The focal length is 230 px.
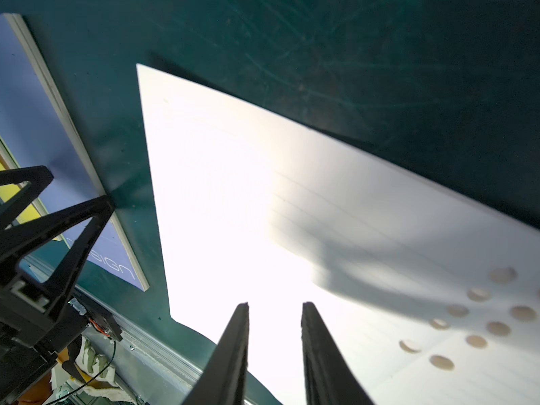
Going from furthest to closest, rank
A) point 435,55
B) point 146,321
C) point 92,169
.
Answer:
point 146,321
point 92,169
point 435,55

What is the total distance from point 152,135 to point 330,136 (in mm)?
90

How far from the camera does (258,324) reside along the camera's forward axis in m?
0.155

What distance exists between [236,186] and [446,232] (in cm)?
8.0

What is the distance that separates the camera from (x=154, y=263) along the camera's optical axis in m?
0.195

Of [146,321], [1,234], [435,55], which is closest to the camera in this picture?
[435,55]

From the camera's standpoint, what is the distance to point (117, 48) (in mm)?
100

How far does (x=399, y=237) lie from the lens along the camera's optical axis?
8.0 centimetres

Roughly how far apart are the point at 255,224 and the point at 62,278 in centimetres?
14.8

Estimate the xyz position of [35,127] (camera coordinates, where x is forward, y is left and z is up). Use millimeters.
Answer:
(170, 179, 53)

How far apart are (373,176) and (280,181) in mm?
34

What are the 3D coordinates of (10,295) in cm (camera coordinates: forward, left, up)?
(12.3, 14.0, -4.6)

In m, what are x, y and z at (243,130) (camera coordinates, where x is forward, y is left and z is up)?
(0.088, 0.011, 0.027)

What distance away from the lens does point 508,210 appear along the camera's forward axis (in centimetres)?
6.3

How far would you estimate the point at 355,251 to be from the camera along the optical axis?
0.091 metres

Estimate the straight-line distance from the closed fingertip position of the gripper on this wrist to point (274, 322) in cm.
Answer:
5.3

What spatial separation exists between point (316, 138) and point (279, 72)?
0.023 meters

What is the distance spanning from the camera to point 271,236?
10.9 centimetres

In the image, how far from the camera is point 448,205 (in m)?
0.068

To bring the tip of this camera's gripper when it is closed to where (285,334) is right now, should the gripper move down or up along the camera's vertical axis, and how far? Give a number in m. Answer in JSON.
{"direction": "down", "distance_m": 0.029}

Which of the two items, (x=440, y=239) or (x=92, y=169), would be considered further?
(x=92, y=169)

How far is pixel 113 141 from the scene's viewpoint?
0.136 meters

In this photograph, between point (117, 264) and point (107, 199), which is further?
point (117, 264)

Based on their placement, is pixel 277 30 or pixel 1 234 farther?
pixel 1 234

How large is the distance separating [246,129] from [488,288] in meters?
0.096

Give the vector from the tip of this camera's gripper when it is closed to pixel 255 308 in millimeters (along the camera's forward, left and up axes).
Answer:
(50, 10, -16)

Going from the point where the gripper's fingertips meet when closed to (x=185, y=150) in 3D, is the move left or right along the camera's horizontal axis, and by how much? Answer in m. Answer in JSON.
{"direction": "left", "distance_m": 0.041}
